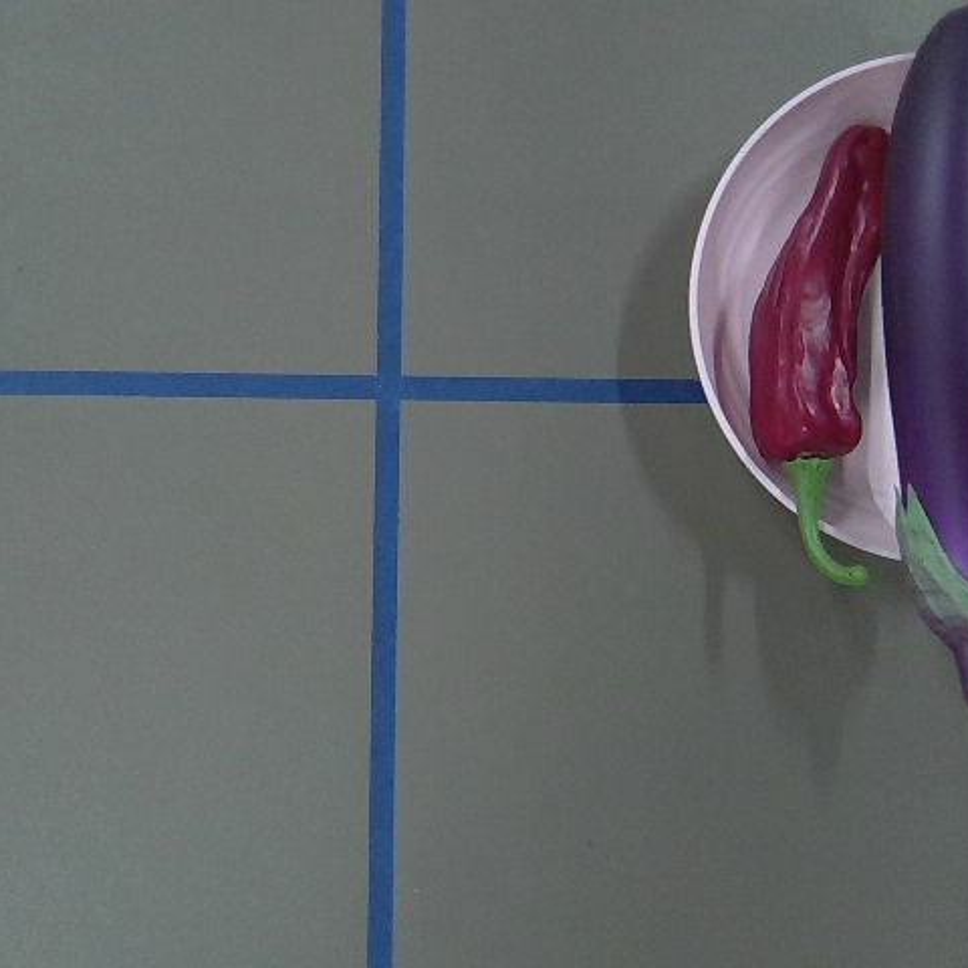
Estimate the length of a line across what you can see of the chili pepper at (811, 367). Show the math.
Actual size ≈ 14.5 cm
Endpoints: (802, 530), (823, 162)
Size in the image = sqrt((823 - 802)^2 + (530 - 162)^2) = 369 px
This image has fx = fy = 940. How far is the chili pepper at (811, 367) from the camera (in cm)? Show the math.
Distance = focal length * actual size / size in the image = 940 * 14.5 / 369 = 36.9 cm
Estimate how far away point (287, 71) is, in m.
0.390
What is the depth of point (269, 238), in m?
0.387
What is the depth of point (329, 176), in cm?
38.8
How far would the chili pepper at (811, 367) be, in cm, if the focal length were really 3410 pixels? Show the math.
Distance = focal length * actual size / size in the image = 3410 * 14.5 / 369 = 134.0 cm
